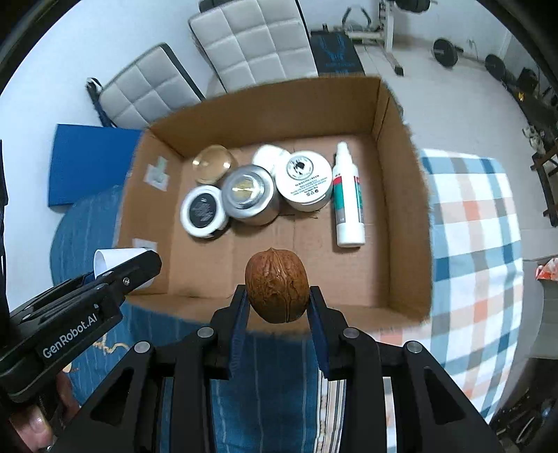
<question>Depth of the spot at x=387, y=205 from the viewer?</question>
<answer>23.1 cm</answer>
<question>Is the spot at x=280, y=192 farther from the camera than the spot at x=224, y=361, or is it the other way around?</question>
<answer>The spot at x=280, y=192</answer>
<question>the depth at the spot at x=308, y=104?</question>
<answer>22.0 cm</answer>
